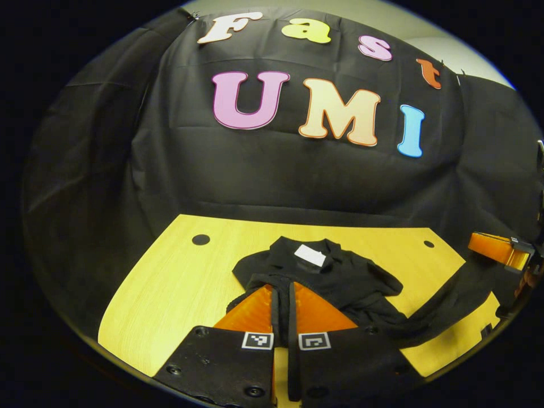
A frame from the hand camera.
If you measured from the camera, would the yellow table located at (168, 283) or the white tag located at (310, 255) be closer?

the yellow table

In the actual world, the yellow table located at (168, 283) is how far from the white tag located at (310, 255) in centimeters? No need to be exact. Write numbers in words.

thirty-three centimetres

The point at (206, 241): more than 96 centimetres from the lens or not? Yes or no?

no

